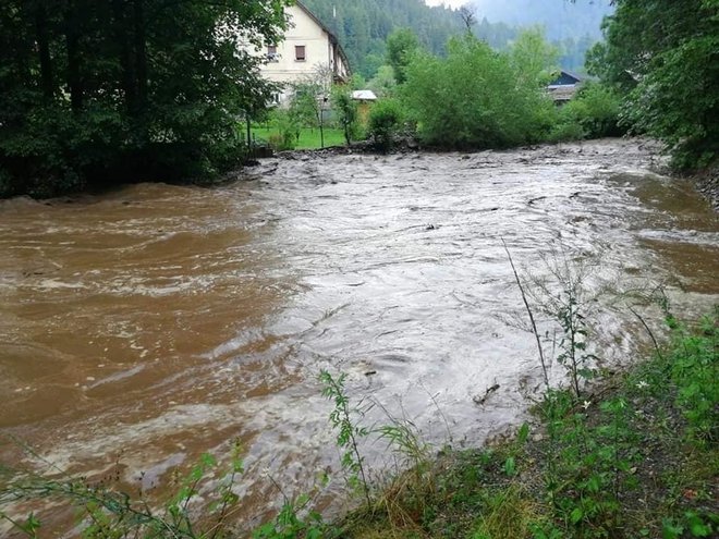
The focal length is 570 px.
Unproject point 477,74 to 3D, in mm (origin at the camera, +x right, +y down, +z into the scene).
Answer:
(6059, -9996, 29172)

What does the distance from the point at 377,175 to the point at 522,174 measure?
15.7 feet

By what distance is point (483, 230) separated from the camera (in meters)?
10.0

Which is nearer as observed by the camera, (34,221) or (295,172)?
(34,221)

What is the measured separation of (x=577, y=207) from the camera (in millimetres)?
11883

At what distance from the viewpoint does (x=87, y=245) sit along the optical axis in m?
9.48

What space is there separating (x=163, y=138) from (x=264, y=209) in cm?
542

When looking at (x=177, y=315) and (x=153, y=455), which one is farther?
(x=177, y=315)

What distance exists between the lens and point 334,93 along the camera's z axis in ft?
99.6

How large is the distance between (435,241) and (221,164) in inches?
488

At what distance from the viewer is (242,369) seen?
475cm

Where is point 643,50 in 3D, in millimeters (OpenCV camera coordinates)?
(9981, -7701, 20016)

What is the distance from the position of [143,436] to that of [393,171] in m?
17.9

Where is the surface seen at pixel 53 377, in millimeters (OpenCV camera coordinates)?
(-2467, 871, 4594)

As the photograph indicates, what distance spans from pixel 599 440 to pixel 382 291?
160 inches

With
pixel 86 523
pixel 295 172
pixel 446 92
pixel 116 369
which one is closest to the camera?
pixel 86 523

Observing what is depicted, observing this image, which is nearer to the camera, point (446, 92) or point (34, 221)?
point (34, 221)

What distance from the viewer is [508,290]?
21.9 feet

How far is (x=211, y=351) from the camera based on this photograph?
508 centimetres

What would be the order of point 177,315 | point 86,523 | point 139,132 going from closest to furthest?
1. point 86,523
2. point 177,315
3. point 139,132

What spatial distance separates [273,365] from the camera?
484cm

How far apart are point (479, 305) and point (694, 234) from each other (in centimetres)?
499

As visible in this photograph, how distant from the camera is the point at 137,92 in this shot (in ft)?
54.1
